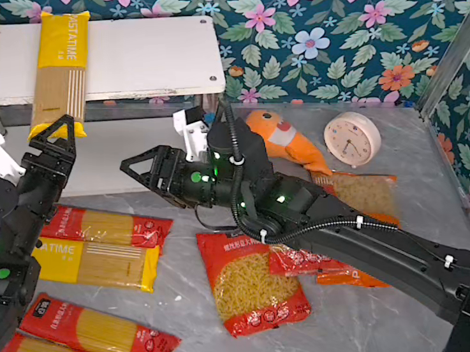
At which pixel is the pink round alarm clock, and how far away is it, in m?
(351, 138), 1.065 m
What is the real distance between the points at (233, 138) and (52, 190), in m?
0.278
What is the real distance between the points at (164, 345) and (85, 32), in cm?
58.7
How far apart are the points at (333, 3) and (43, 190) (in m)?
0.762
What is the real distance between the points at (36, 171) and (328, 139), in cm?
72.5
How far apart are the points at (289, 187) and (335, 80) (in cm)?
70.7
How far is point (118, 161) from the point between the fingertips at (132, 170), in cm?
3.7
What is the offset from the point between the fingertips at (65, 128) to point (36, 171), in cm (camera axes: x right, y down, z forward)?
-2.2, 6.3, -7.8
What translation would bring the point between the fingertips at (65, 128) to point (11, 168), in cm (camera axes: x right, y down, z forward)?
-5.7, 5.9, -7.6
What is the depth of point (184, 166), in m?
0.666
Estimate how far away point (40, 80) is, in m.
0.771
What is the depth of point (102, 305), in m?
0.912
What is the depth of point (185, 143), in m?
0.679
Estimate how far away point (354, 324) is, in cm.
87.8
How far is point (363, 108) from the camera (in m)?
1.253
